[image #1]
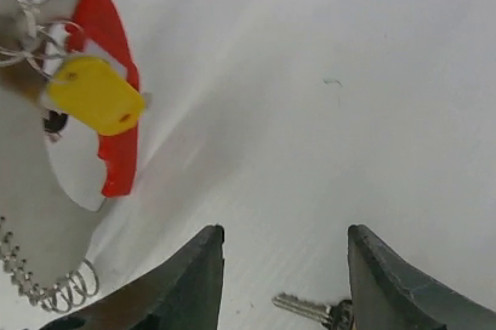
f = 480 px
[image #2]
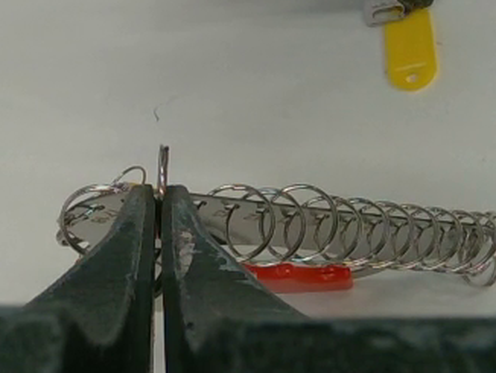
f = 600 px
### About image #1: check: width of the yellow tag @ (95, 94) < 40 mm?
Yes

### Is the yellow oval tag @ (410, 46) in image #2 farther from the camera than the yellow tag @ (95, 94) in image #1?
Yes

